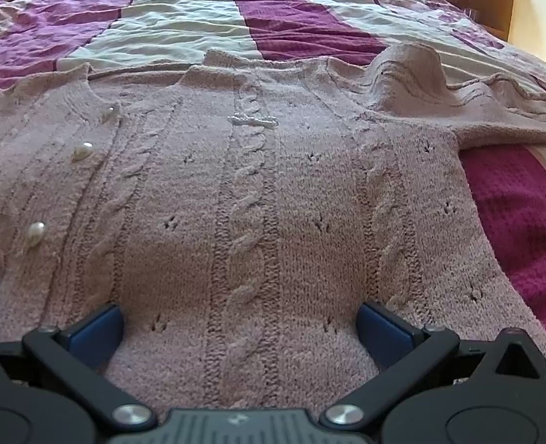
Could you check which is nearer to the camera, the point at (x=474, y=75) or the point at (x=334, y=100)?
The point at (x=334, y=100).

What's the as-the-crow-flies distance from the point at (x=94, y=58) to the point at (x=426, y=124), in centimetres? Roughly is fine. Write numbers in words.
Forty-one centimetres.

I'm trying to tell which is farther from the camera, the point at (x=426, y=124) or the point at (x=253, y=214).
The point at (x=426, y=124).

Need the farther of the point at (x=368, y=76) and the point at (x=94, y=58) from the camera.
The point at (x=94, y=58).

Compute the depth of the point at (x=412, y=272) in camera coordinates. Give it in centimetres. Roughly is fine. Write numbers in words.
Fifteen centimetres.

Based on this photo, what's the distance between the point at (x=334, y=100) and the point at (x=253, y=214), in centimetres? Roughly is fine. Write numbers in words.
Sixteen centimetres.

